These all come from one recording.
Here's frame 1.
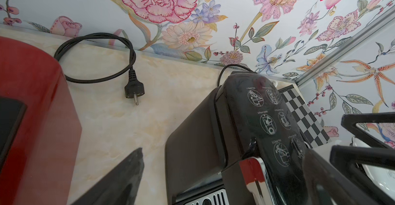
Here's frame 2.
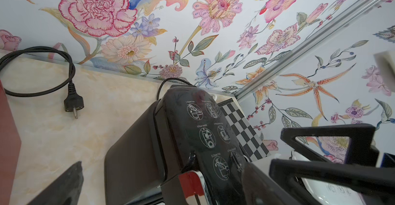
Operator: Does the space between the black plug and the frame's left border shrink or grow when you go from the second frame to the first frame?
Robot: Grow.
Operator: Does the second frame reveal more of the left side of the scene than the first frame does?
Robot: No.
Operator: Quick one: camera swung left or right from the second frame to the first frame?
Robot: Left.
